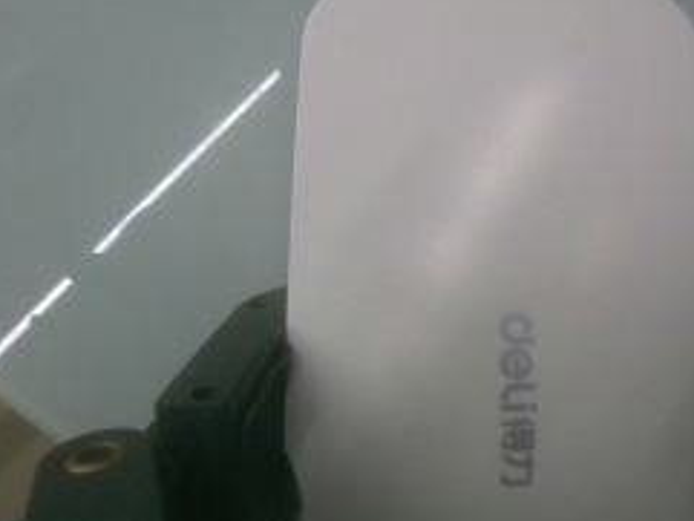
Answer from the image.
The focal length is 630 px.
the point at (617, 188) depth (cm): 8.3
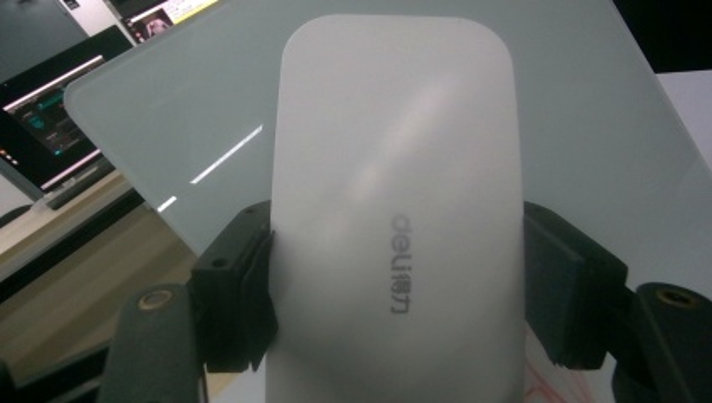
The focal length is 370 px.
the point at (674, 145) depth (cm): 18.7
